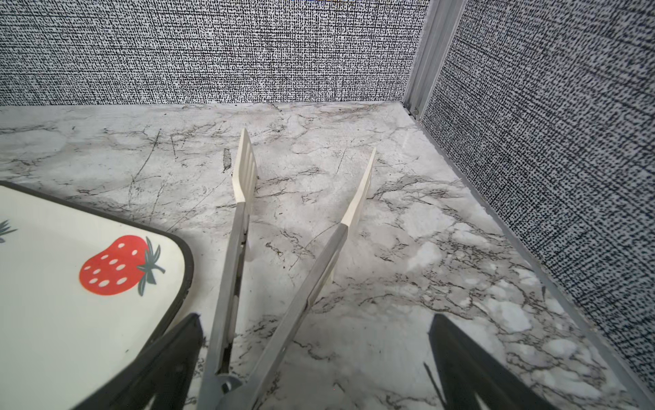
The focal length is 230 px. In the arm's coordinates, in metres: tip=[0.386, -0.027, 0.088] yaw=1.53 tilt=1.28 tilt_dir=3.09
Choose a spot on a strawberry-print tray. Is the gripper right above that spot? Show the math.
Strawberry-print tray: at (96, 274)
Going straight down, the gripper lands at: (309, 375)
Offset right in the picture ≈ -0.169 m
Offset up in the picture ≈ 0.059 m
Picture right, in the arm's axes = (cos(yaw), sin(yaw)) = (cos(1.53), sin(1.53)) = (0.041, 0.999)
Picture up, in the arm's axes = (-sin(yaw), cos(yaw)) = (-0.999, 0.041)
Move = offset right × picture right + offset up × picture up = -0.169 × (0.041, 0.999) + 0.059 × (-0.999, 0.041) = (-0.066, -0.166) m
New position = tip + move = (0.386, -0.027) + (-0.066, -0.166) = (0.320, -0.193) m
Length of the move = √((-0.066)² + (-0.166)²) = 0.179 m
Lined up (within 0.02 m)? 0.179 ≥ 0.02, so no
